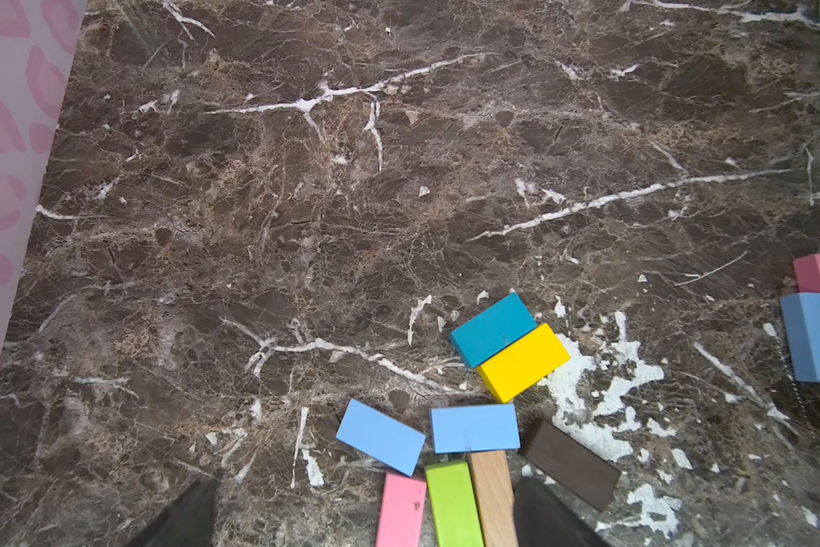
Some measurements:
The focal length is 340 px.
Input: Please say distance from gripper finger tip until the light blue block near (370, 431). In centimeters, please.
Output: approximately 15.9 cm
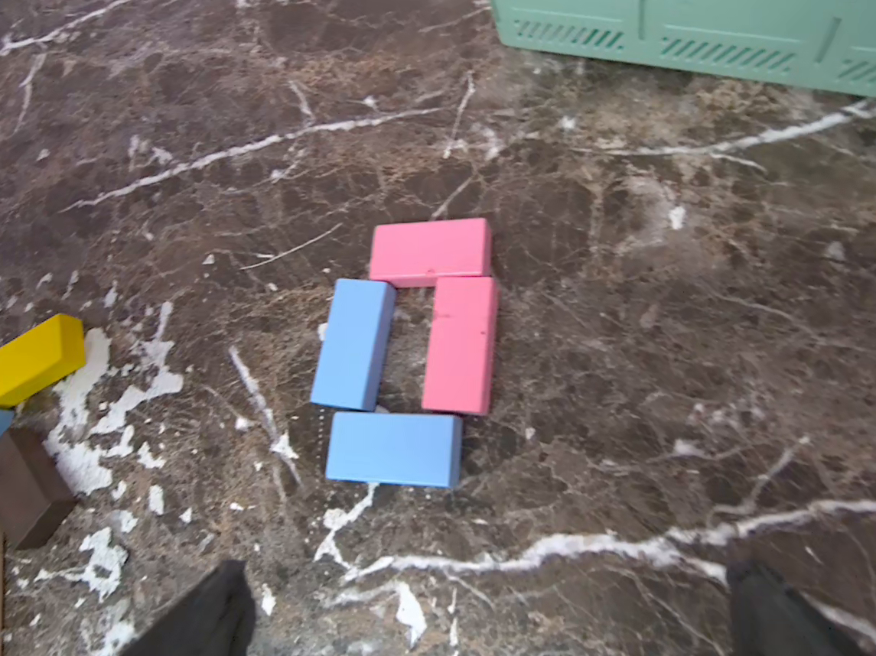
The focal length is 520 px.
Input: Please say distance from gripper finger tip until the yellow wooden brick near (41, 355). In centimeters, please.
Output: approximately 33.7 cm
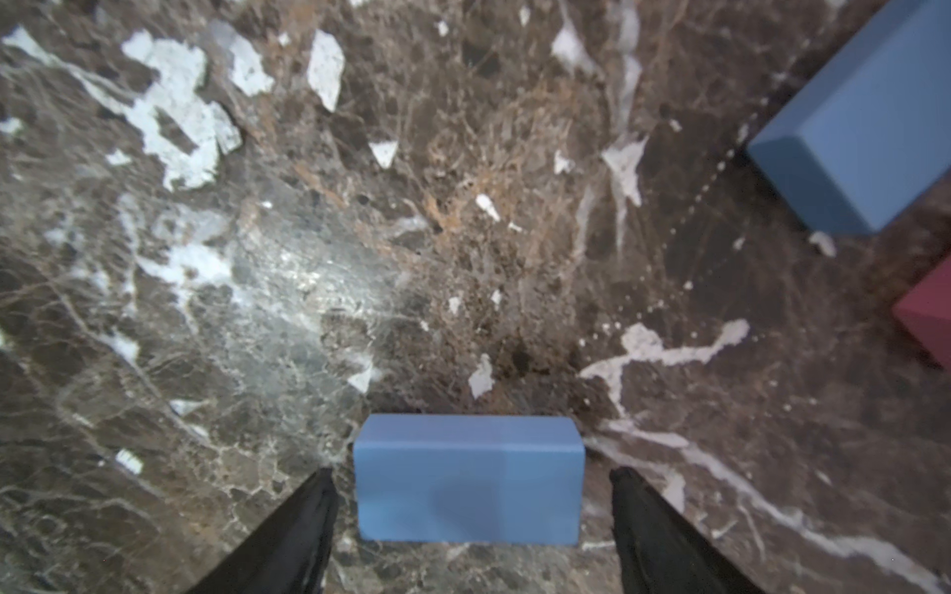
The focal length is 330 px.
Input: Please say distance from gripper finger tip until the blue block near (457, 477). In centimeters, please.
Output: approximately 1.2 cm
